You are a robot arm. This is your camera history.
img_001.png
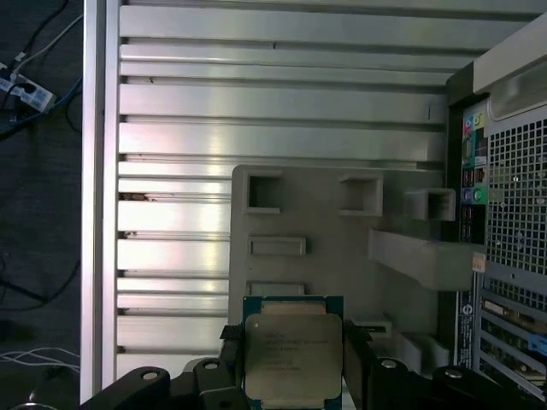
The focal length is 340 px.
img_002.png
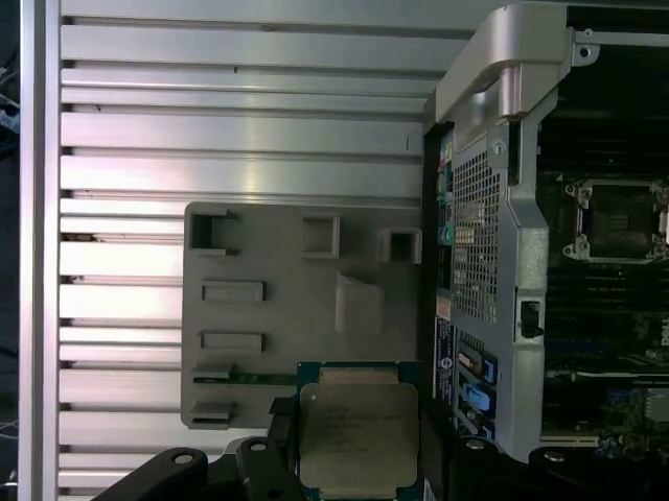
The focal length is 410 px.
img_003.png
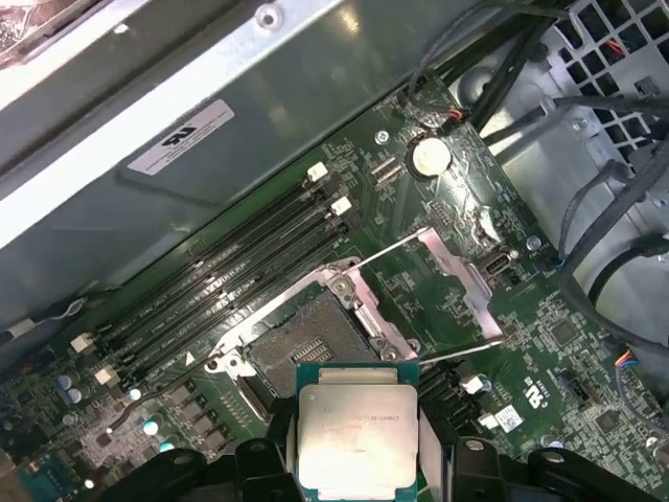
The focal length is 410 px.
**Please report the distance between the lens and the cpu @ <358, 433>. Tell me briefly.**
Estimated at 14.3 cm.

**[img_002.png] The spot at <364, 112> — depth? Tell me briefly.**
Estimated at 38.1 cm.

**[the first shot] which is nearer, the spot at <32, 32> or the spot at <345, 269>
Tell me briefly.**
I'd say the spot at <345, 269>.

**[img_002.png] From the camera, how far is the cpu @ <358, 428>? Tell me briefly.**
That's 14.3 cm.

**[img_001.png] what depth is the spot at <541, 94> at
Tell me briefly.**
Somewhere near 23.9 cm.

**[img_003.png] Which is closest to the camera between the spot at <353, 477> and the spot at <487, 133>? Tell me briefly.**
The spot at <353, 477> is in front.

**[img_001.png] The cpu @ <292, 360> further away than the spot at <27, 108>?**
No

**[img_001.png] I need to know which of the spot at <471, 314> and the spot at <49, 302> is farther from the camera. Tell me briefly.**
I think the spot at <49, 302>.

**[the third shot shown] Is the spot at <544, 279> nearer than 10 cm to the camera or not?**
No

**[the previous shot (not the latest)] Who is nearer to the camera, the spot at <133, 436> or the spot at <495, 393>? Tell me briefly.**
Should be the spot at <495, 393>.

